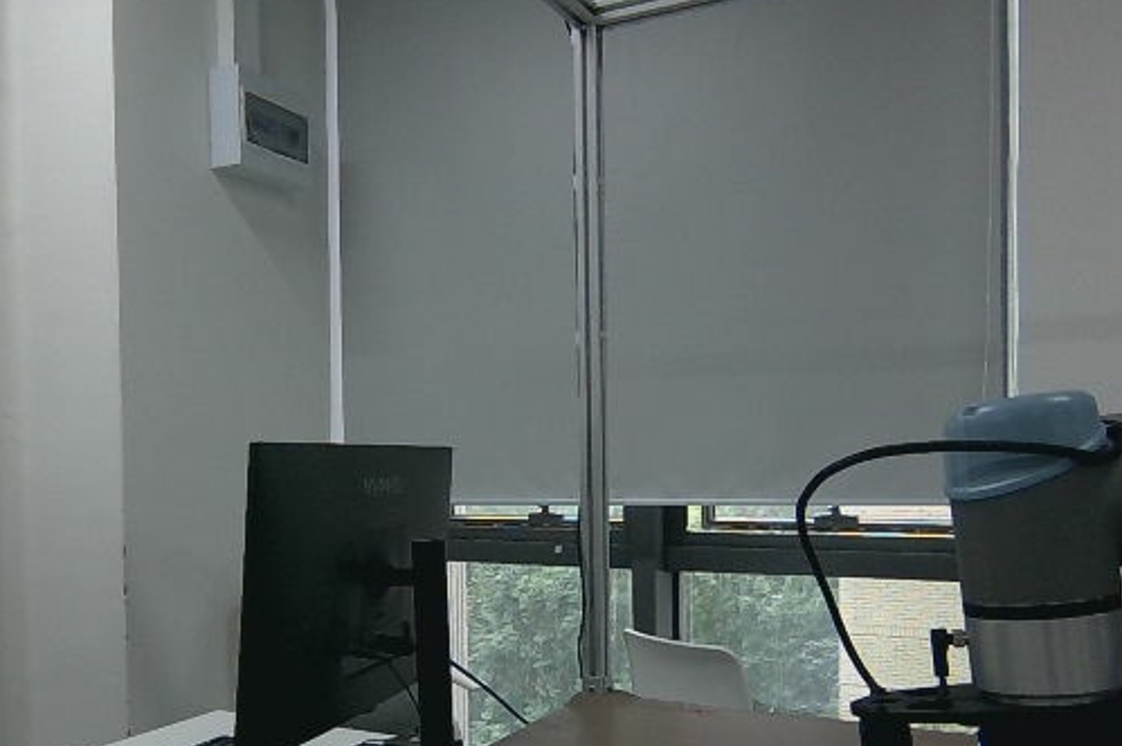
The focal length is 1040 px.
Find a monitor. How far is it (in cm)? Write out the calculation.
Location: (345, 628)
Edge pixels: (343, 723), (346, 445)
Span in pixels = sqrt((346 - 343)^2 + (723 - 445)^2) = 278 px
Actual span ≈ 30.9 cm
Distance from the camera = focal length * actual span / span in pixels = 1040 * 30.9 / 278 = 115.6 cm
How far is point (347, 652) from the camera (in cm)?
115.7
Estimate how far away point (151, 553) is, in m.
2.297
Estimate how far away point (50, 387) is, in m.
2.278
